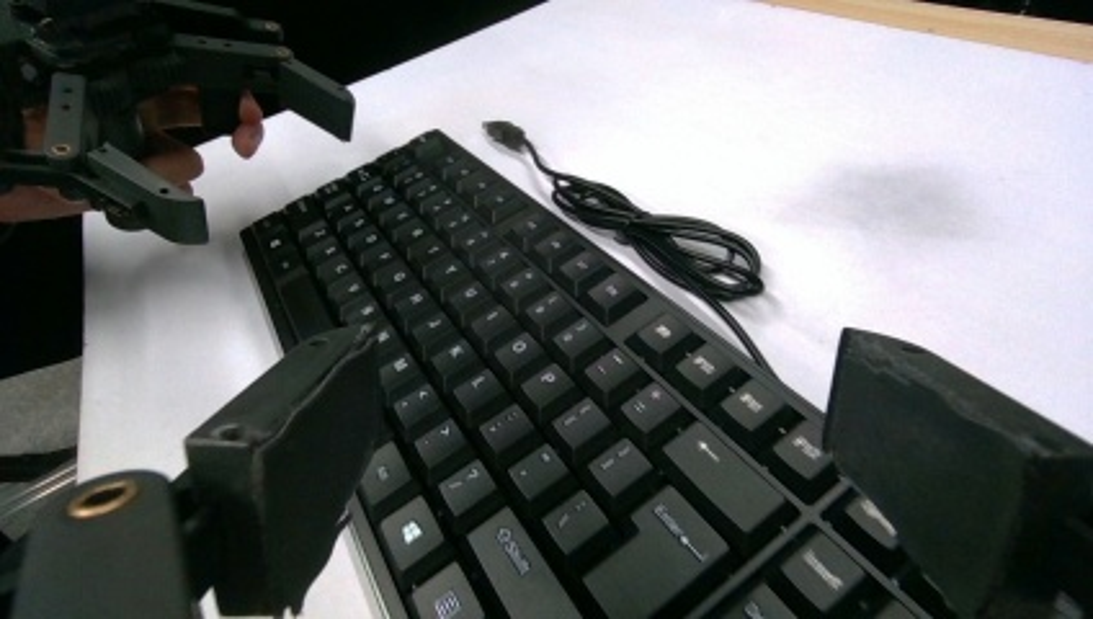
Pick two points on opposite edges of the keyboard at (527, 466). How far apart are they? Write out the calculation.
Actual span ≈ 12.7 cm
Opposite edges: (369, 571), (723, 339)
Span in the image = √((723 - 369)² + (571 - 339)²) = 423 px
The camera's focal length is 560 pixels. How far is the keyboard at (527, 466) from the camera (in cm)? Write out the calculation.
Depth = focal length × actual span / span in the image = 560 × 12.7 / 423 = 16.8 cm
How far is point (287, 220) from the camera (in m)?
0.30
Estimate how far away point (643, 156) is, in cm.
30.7
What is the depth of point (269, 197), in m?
0.36
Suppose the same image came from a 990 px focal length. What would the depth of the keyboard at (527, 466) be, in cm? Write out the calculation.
Depth = focal length × actual span / span in the image = 990 × 12.7 / 423 = 29.7 cm
